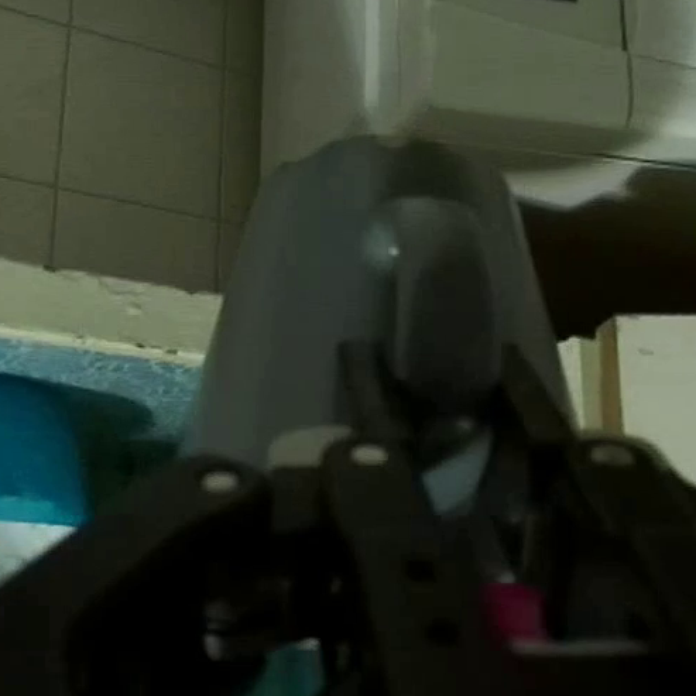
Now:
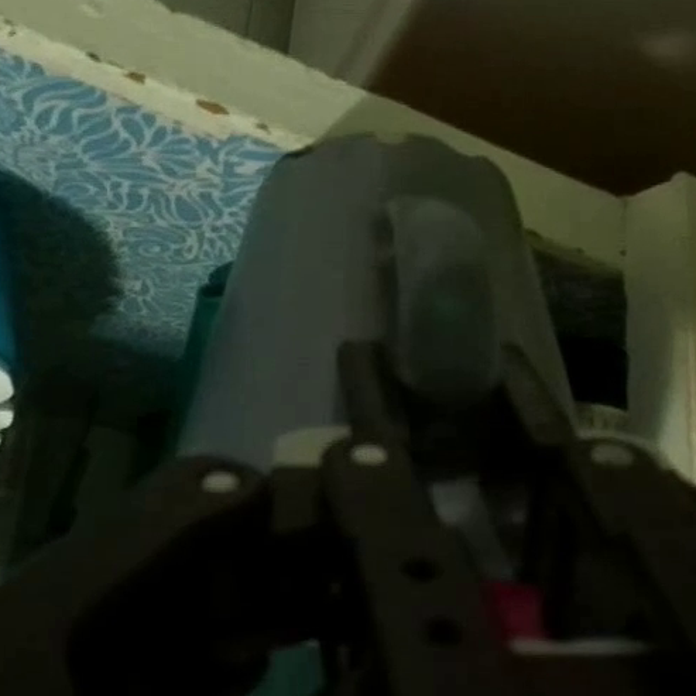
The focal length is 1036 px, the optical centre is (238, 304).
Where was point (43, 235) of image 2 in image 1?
[95, 405]
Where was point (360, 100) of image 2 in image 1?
hidden
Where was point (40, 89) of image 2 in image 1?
[100, 359]
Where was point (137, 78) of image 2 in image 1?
[172, 352]
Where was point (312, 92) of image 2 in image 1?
hidden
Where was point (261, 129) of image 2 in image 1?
hidden
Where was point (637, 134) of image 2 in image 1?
[556, 238]
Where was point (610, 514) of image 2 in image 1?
on the gripper
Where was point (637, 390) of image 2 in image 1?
hidden
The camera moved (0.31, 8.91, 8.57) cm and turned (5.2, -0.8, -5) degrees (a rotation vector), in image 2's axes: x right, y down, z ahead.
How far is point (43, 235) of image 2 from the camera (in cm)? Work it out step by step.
Same point in image 1: (95, 405)
Lens distortion: small
Corrected for the turn = (95, 405) rotated by (-5.2, 0.8, 5) degrees = (96, 488)
Parallax in y = 488 − 235 = 253 px
Pixels from centre = 488 − 304 = 184 px
Depth = (focal length × move down − pixels from centre × move ahead) ÷ parallax = (1036 × 8.91 − 184 × 8.57) ÷ 253 = (9230.76 − 1576.88) ÷ 253 = 7653.88 ÷ 253 = 30.3 cm
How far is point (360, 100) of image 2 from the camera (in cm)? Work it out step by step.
Same point in image 1: hidden, so can't triangulate
Estimated depth ≈ 25.0 cm
